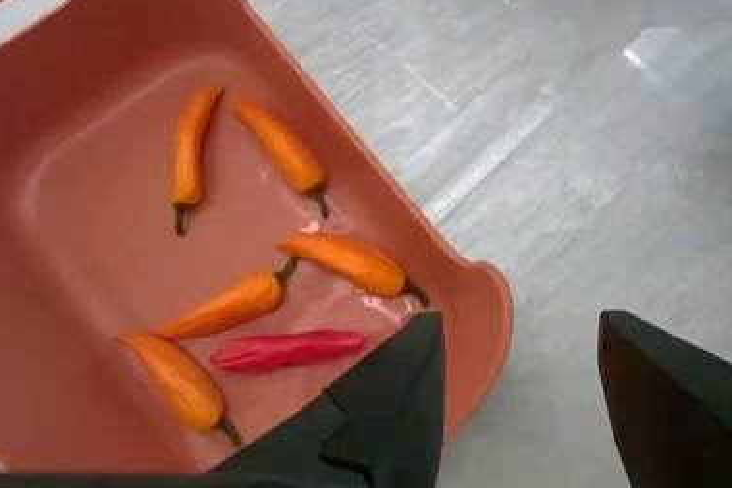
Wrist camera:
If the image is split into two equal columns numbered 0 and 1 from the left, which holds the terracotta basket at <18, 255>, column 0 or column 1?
column 0

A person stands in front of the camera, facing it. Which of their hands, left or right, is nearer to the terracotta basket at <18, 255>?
right

